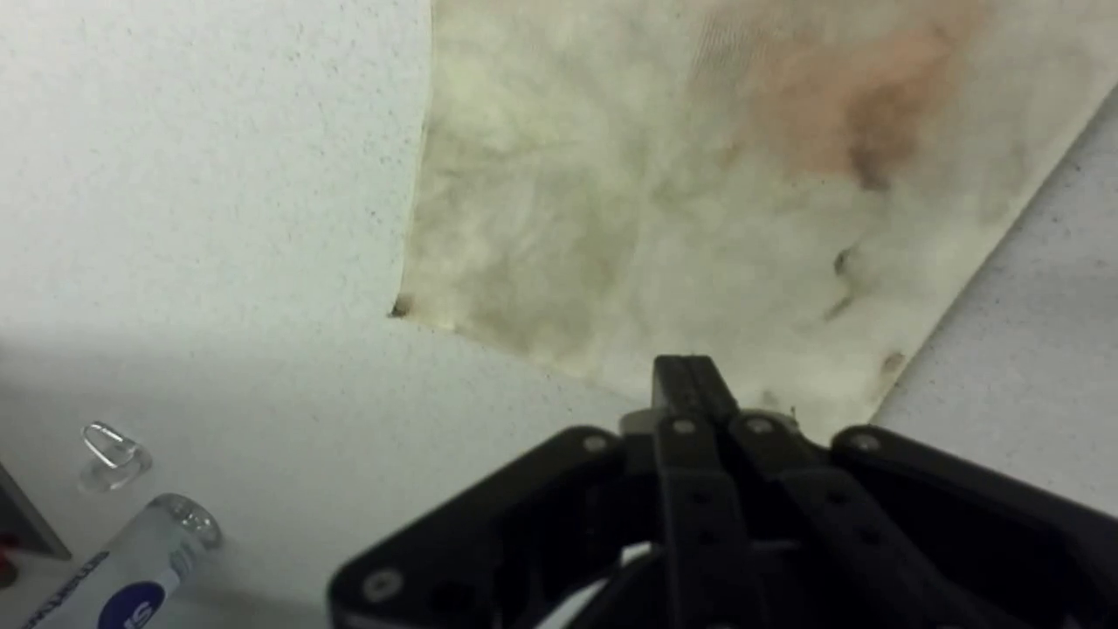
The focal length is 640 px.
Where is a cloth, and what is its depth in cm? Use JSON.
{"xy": [628, 191], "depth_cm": 33.0}
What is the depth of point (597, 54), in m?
0.30
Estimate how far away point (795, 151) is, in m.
0.30
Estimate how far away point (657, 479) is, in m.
0.11
